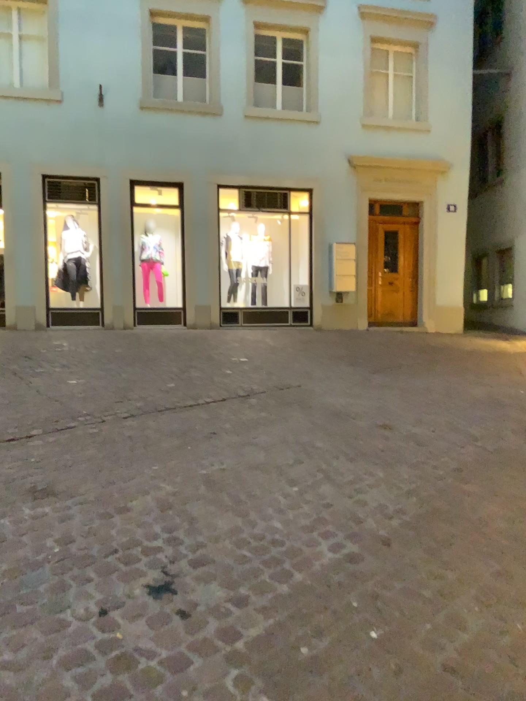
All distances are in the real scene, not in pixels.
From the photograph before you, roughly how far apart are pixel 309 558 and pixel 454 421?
248cm

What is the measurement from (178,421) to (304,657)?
2.57 meters

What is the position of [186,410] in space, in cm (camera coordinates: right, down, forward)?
(-59, 53, 453)

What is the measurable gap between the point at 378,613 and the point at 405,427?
93.9 inches

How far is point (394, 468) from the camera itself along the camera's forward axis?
347cm

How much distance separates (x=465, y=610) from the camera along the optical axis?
2.07 meters

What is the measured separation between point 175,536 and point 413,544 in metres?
1.05

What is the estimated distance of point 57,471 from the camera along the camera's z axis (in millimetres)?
3250

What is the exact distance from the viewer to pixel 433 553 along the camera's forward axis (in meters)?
2.48

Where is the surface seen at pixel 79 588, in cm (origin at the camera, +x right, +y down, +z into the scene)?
(-68, 91, 214)

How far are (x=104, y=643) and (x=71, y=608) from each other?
0.23m

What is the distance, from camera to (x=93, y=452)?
3.58m

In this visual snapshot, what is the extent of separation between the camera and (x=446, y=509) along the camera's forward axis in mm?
2916

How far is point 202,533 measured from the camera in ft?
8.46

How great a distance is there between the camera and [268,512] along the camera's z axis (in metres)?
2.83

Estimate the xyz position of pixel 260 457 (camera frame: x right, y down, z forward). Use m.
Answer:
(-0.01, 0.71, 3.58)

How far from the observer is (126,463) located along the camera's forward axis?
3408 mm
